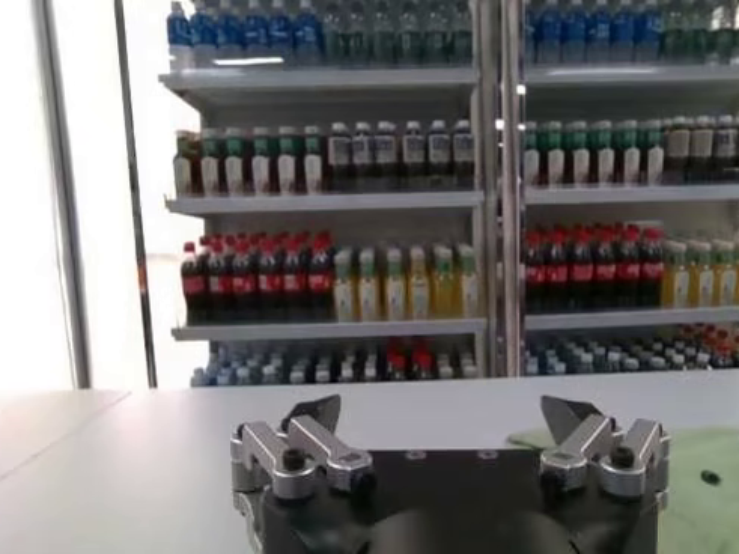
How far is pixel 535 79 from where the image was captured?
1.344 meters

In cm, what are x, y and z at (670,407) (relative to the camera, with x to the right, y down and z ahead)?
(36.0, 15.6, 56.0)

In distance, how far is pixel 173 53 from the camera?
1.401m

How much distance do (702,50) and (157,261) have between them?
1.945 m

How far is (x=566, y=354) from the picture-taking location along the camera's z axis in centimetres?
146.9

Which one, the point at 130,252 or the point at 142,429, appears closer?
the point at 142,429

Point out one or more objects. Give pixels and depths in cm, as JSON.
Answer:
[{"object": "green cloth", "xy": [714, 468], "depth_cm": 36.5}]

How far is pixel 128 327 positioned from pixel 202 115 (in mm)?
941

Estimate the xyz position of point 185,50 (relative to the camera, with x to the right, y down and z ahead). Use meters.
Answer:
(-0.496, -0.615, 1.400)

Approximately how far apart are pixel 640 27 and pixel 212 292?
140.3 cm

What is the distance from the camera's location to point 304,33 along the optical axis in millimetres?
1370

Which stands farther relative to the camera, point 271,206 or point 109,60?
point 109,60

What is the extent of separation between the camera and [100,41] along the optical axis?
1.936m

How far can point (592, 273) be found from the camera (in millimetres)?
1364

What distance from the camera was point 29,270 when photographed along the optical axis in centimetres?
204.2

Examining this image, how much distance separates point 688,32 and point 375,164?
95.3 cm

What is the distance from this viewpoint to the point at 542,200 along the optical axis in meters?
1.347

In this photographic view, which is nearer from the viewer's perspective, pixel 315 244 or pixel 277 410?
pixel 277 410
